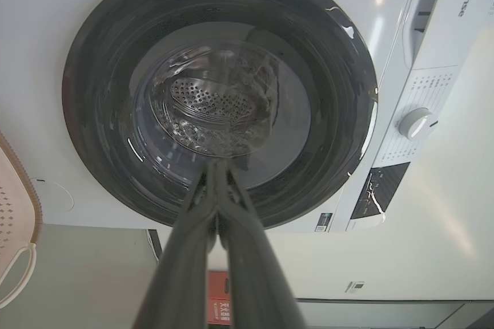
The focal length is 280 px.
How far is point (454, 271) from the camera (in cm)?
125.8
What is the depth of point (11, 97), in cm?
47.0
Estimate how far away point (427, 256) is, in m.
1.199
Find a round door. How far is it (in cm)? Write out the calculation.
Location: (111, 73)
Opposite edges: (62, 87), (376, 96)
Size in the image = √((376 − 62)² + (96 − 87)²) = 314 px
Actual size ≈ 46.2 cm
Distance from the camera = focal length × actual size / size in the image = 280 × 46.2 / 314 = 41.2 cm
